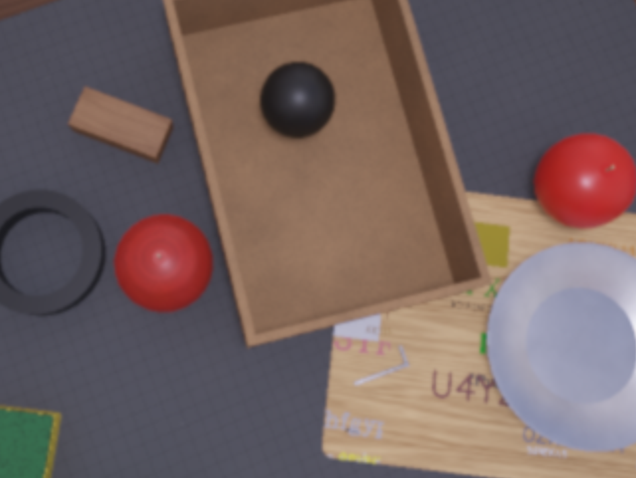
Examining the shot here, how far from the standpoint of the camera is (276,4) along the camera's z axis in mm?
666

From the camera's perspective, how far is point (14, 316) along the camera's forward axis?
0.619 meters

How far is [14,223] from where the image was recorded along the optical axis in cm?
62.7

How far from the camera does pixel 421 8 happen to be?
70.8 centimetres

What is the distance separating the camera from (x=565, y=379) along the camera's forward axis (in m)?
0.661

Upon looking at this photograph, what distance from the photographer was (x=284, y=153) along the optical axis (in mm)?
666

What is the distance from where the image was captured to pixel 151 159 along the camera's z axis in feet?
2.119
